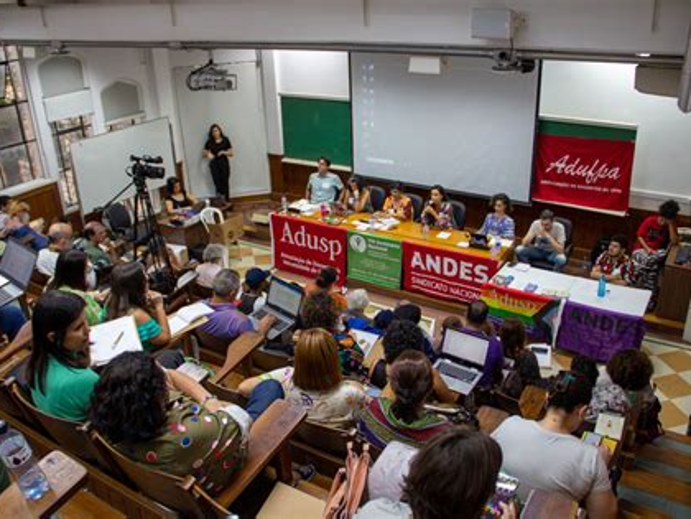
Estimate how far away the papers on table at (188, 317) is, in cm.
417.6
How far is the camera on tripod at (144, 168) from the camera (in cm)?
594.1
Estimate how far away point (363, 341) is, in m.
4.64
